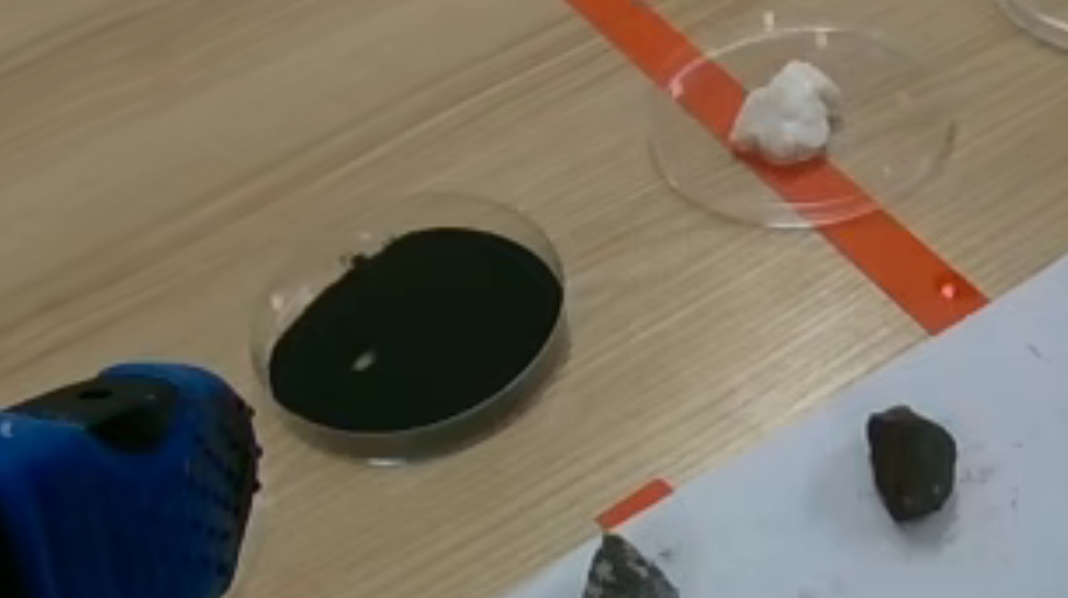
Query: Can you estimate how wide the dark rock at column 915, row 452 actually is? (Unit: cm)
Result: 1.9 cm.
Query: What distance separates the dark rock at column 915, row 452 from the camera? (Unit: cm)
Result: 32.0 cm.
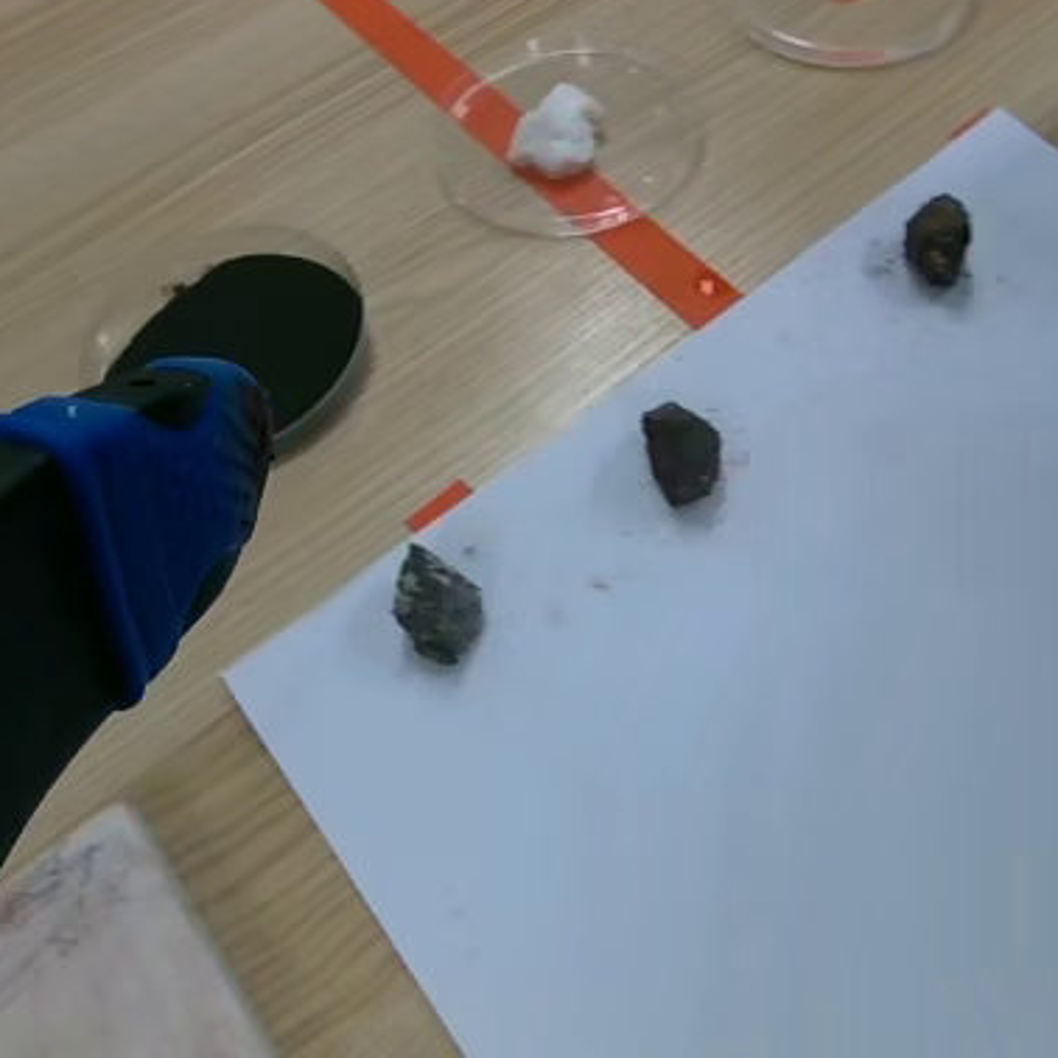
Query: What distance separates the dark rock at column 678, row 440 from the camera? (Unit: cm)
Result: 28.7 cm.
